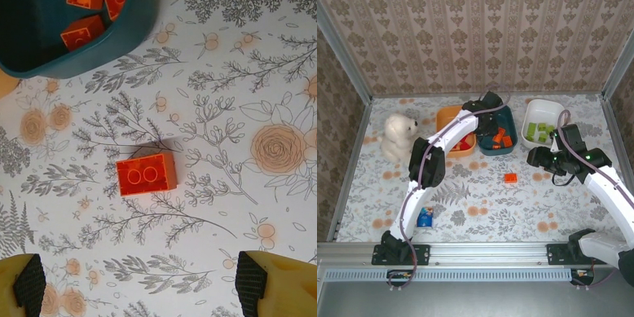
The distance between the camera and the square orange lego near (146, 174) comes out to 277 mm.
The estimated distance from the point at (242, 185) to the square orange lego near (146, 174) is 80 mm.
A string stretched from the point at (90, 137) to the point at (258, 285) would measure 266 mm.
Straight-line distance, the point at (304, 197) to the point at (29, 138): 289 mm.
